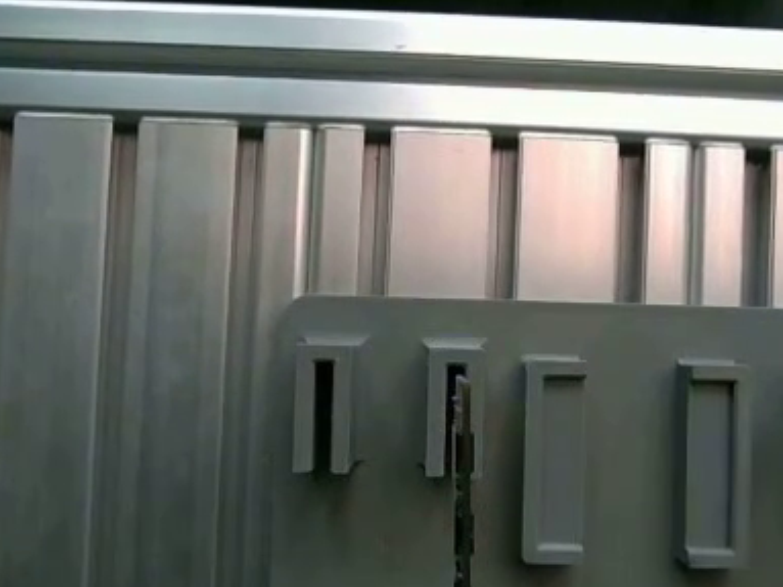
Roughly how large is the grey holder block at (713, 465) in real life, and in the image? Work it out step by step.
Real size ~ 5.9 cm
Edge pixels: (713, 360), (713, 567)
Size in pixels = 567 - 360 = 207 px
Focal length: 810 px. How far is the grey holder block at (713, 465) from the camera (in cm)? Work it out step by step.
Depth = focal length * real size / size in pixels = 810 * 5.9 / 207 = 23.1 cm
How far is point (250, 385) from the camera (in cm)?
25.0
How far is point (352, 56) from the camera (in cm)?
25.4
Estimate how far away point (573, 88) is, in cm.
25.7
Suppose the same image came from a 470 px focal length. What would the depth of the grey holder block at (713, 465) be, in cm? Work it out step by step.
Depth = focal length * real size / size in pixels = 470 * 5.9 / 207 = 13.4 cm
